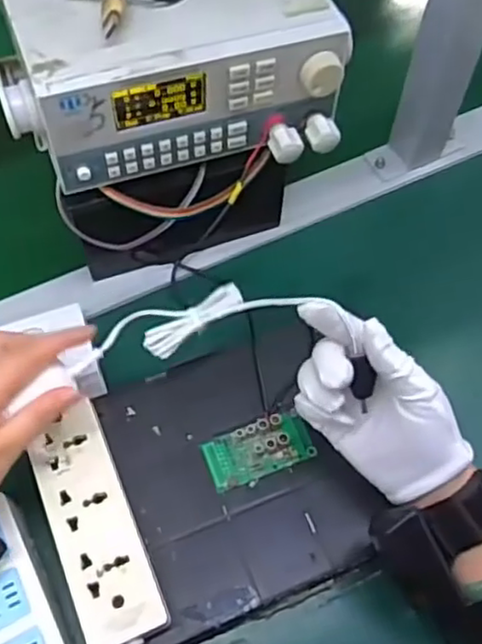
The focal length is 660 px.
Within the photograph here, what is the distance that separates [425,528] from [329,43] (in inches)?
12.89

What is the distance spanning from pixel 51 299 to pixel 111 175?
14.8 centimetres

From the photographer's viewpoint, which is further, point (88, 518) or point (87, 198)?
point (87, 198)

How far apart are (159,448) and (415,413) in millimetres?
196

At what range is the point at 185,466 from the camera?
1.606ft

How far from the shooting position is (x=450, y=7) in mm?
523

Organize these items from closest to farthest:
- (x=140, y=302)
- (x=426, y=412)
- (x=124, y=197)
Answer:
(x=426, y=412), (x=124, y=197), (x=140, y=302)

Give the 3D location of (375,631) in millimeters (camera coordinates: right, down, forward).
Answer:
(92, 212, 446)

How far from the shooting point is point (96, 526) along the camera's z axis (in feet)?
1.438

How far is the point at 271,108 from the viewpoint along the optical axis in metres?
0.489

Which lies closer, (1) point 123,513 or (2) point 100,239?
(1) point 123,513

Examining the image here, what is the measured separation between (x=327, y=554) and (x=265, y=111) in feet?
1.051

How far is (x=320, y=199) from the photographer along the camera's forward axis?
63.6 cm

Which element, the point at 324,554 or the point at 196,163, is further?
the point at 196,163

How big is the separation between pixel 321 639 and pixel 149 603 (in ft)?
0.414

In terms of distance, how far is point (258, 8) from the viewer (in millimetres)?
463

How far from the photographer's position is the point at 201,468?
0.488 m

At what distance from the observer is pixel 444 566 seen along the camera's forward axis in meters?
0.408

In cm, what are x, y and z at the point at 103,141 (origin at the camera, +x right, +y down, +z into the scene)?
(-9.4, -12.3, 45.9)

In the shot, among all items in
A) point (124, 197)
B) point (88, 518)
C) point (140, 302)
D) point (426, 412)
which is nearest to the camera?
point (426, 412)

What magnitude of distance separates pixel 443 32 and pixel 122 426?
1.326ft

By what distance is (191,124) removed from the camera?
1.561 ft

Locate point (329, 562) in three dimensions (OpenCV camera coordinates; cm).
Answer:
(6.1, 16.7, 45.5)
